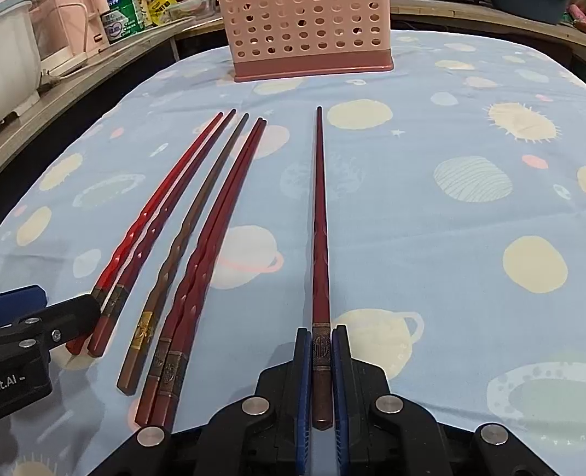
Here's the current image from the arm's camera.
Input: What distance separates the pink perforated utensil holder seen at <305, 21> from the camera?
Output: It's about 30.9 centimetres away.
Input: What distance separates the separate dark red chopstick seen at <320, 218> from the camera?
Output: It's about 17.5 centimetres away.
Input: What distance separates the spot at <367, 346> from the camera?
Output: It's about 12.3 centimetres away.
Input: What distance separates the spot at <551, 324> from the camera?
Output: It's about 10.9 centimetres away.
Input: What distance separates the spot at <566, 272> from the camera?
Output: It's about 12.3 centimetres away.
Input: What distance separates the spot at <233, 334> from the camera?
Output: It's about 13.8 centimetres away.
Input: What's the front-to-back distance from the spot at <336, 254> to the spot at <44, 203>, relative to the camera?
Output: Around 10.9 centimetres, I think.
